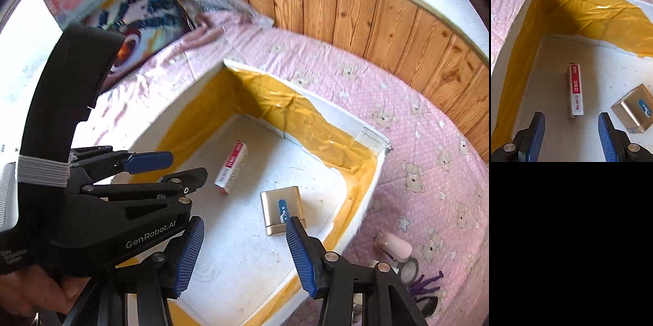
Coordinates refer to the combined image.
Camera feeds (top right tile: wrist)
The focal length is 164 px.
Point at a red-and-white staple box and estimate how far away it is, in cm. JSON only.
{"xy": [574, 93], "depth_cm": 20.1}
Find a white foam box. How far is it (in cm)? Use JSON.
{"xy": [508, 37], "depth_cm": 13.9}
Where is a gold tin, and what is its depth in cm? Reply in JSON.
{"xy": [636, 108], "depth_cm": 19.3}
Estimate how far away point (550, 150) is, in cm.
21.0
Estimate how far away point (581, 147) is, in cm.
21.5
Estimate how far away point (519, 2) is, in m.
0.291
